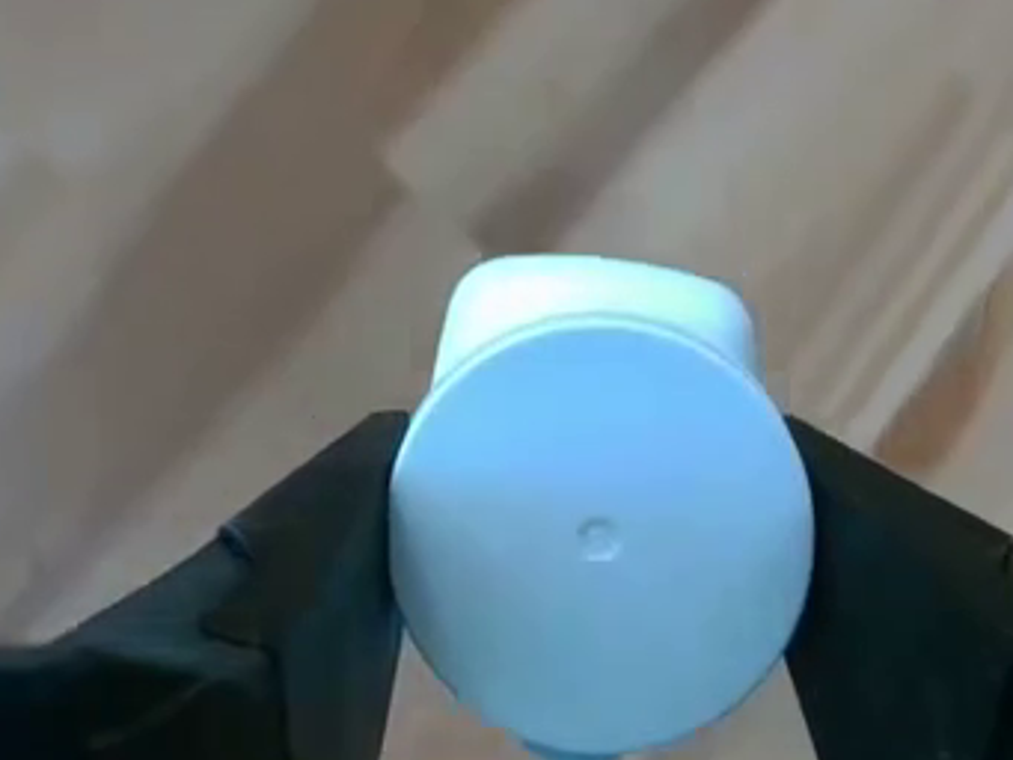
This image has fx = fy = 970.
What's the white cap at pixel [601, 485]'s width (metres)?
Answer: Approx. 0.038 metres.
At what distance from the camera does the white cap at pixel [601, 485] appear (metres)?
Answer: Approx. 0.085 metres.
